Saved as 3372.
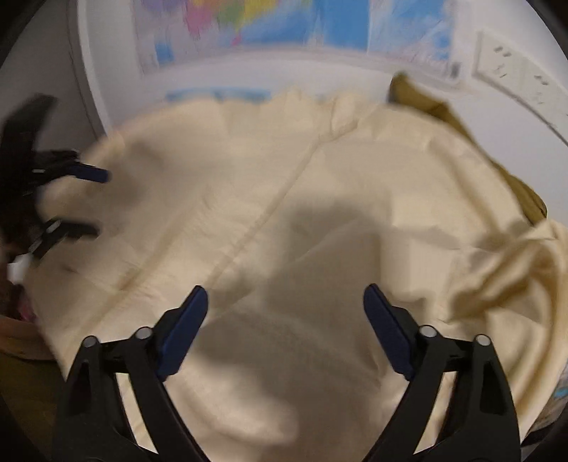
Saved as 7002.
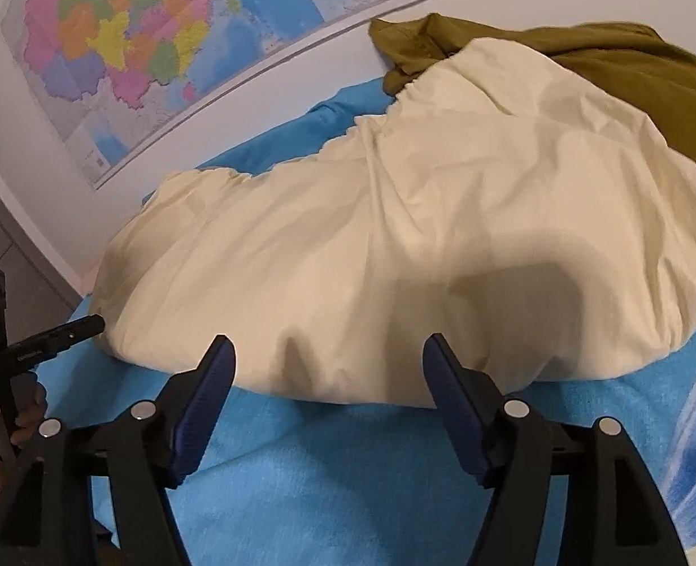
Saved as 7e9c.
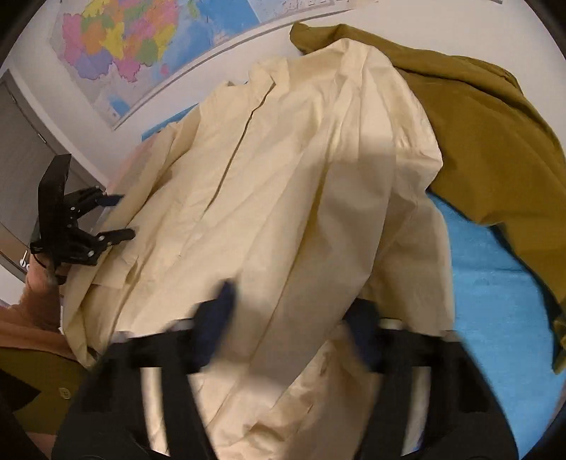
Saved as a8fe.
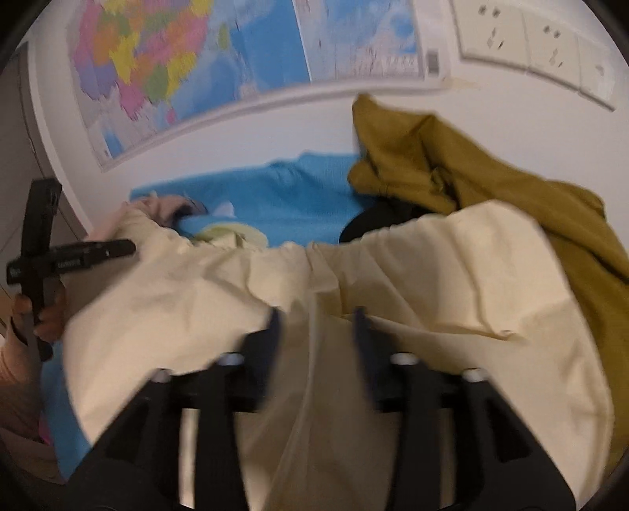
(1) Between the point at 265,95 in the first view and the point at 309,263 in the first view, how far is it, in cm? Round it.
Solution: 43
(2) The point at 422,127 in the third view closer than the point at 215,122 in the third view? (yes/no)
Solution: Yes.
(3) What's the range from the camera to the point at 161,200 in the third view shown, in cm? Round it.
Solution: 29
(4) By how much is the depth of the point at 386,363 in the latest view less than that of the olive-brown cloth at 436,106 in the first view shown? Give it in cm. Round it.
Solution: 15
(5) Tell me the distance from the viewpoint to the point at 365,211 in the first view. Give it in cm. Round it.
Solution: 21
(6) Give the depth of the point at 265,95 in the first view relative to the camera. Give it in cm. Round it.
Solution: 43
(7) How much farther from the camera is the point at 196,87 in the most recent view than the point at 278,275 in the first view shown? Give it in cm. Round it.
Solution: 12
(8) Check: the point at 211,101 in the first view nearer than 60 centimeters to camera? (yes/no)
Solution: Yes.
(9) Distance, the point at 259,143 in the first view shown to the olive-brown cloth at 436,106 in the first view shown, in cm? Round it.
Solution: 27
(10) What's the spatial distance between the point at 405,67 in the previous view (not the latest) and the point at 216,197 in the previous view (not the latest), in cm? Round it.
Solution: 27
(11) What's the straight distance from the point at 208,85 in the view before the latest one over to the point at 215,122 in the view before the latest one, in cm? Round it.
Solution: 20
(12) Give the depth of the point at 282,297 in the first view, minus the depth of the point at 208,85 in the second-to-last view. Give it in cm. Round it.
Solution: -25
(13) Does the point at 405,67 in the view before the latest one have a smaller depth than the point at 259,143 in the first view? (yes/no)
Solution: Yes.
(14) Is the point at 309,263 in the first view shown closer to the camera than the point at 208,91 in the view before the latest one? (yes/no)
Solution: Yes.
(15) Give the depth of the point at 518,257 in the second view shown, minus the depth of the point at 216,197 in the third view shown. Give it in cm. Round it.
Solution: -10
